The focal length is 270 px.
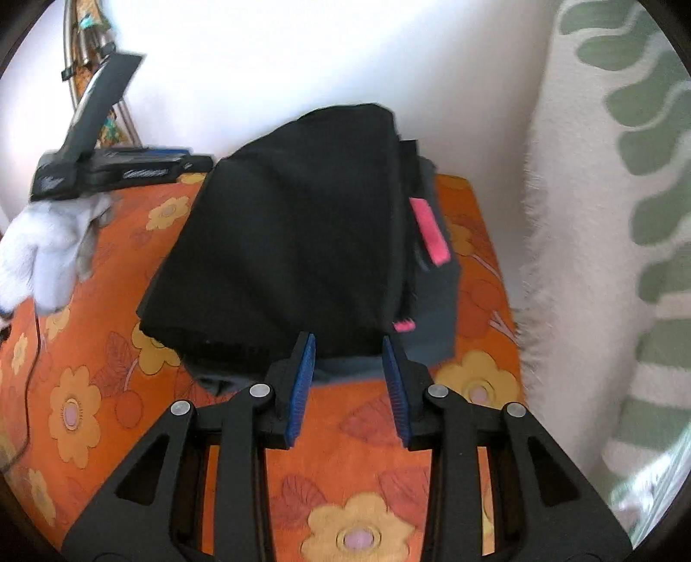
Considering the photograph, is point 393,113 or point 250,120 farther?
point 250,120

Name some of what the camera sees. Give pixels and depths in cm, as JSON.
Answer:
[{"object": "orange flowered cloth", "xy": [363, 484], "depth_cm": 12.3}, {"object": "white wall", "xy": [281, 52], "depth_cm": 21.8}, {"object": "pants", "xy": [294, 234], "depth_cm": 17.3}, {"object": "pink tag", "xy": [429, 230], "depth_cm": 16.6}]

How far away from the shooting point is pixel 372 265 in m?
0.148

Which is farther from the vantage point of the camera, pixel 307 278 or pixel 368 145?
pixel 368 145

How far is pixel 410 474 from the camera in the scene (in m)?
0.127

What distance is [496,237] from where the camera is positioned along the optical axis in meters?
0.382

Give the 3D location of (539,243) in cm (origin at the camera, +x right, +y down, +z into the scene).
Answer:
(15.1, -2.3, 16.8)

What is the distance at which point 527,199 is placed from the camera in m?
0.185

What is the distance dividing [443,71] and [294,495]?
1.293 ft

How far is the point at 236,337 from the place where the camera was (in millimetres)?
139

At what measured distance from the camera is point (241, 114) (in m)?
0.283

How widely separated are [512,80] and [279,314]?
337mm

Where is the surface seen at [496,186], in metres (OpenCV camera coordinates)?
(0.209, -0.121, 0.316)

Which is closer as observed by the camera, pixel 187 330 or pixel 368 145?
pixel 187 330

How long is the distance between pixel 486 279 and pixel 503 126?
19.7 centimetres

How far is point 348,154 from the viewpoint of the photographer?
21.0cm

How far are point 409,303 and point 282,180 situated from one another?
0.455 ft

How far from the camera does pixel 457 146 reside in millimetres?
287
